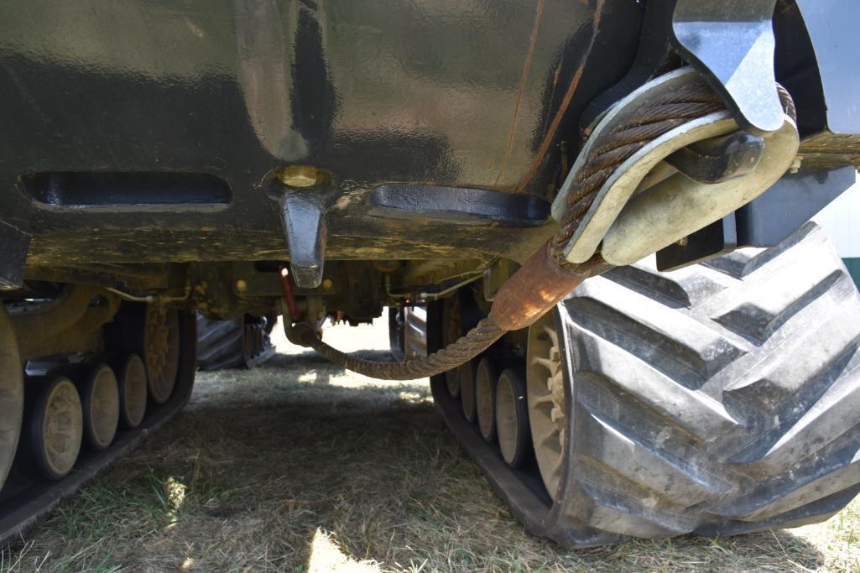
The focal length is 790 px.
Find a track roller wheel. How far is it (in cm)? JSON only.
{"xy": [53, 425], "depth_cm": 282.6}
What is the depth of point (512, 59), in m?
1.297
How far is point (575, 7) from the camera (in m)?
1.266
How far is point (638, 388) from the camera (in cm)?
189.2
